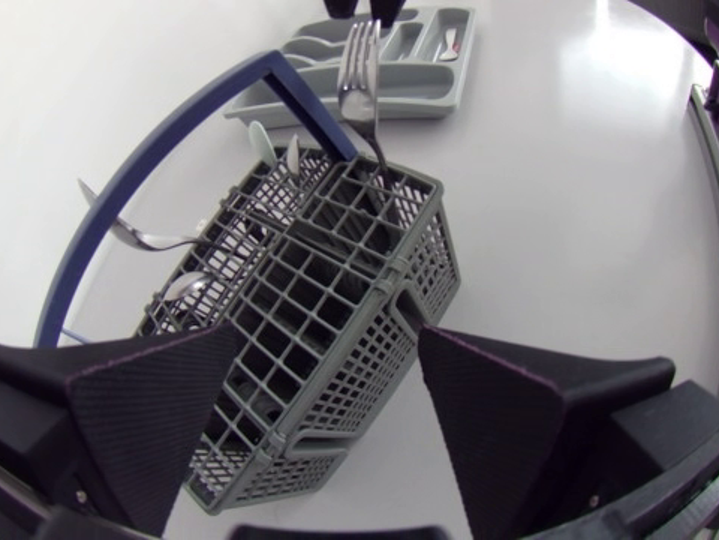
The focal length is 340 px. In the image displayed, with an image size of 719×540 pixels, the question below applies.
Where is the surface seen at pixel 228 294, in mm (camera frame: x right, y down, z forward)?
(-77, 16, 191)

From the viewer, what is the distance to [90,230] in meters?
0.10

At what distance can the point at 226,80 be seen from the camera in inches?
4.98

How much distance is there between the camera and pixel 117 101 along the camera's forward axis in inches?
18.89

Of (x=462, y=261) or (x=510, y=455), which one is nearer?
(x=510, y=455)

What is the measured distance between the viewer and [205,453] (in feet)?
0.50

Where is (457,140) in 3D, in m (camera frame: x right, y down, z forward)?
(0.108, -0.138, 0.338)

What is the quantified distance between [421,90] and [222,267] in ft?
1.12

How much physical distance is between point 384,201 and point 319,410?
0.391 feet

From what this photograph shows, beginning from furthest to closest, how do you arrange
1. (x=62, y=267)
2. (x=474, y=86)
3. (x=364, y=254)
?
(x=474, y=86) > (x=364, y=254) > (x=62, y=267)

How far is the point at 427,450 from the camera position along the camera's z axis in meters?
0.22

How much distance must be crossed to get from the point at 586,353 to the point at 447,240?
5.46 inches

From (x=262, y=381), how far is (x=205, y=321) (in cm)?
5.7

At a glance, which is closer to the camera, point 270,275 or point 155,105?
point 270,275

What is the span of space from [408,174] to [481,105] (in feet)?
0.81

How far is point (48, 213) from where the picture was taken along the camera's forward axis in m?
0.42

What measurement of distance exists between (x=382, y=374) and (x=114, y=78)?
70.0cm

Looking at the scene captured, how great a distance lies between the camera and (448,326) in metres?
0.26

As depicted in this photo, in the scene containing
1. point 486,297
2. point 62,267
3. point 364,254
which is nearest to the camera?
point 62,267

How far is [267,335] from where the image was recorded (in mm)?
173

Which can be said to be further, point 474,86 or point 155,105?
point 155,105

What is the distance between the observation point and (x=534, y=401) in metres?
0.05

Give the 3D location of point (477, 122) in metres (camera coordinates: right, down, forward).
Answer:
(0.135, -0.163, 0.340)
